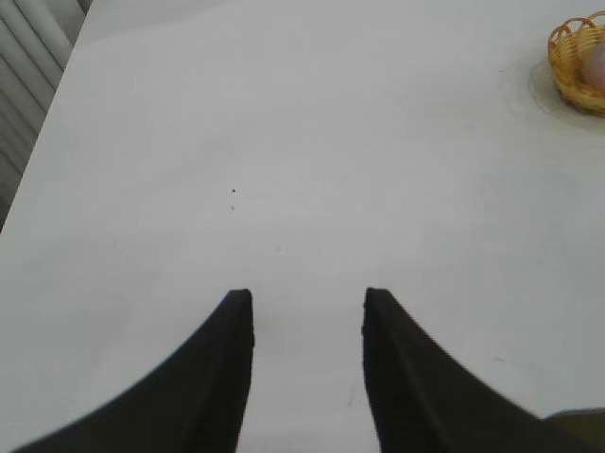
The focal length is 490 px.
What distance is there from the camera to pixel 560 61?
462mm

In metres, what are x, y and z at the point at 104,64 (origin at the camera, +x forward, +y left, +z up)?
(0.538, 0.223, 0.164)

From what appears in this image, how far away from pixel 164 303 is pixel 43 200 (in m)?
0.159

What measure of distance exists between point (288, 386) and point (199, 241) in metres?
0.138

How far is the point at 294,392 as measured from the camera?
321mm

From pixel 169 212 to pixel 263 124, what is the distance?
0.414 ft

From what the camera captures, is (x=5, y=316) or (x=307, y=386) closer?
(x=307, y=386)

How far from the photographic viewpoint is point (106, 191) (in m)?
0.429

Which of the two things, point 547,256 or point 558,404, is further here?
point 547,256

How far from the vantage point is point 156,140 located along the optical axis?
0.463 meters

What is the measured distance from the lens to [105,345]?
1.136ft

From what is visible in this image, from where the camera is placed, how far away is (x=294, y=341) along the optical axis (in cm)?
34.1

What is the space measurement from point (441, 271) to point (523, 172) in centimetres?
12.6

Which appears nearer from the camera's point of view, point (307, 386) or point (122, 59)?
point (307, 386)

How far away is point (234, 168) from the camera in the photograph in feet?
1.435

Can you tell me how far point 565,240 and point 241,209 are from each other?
0.256 metres

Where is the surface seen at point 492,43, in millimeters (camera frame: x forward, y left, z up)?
(524, -196, 182)

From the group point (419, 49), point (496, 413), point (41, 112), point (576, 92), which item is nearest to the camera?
point (496, 413)

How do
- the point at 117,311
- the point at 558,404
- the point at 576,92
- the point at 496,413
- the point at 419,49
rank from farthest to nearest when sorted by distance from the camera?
1. the point at 419,49
2. the point at 576,92
3. the point at 117,311
4. the point at 558,404
5. the point at 496,413

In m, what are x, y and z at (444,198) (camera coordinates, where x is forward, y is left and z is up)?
(0.406, -0.113, 0.013)

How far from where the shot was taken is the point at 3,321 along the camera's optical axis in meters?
0.362

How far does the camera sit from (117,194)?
16.79 inches

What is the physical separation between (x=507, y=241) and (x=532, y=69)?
21.7cm
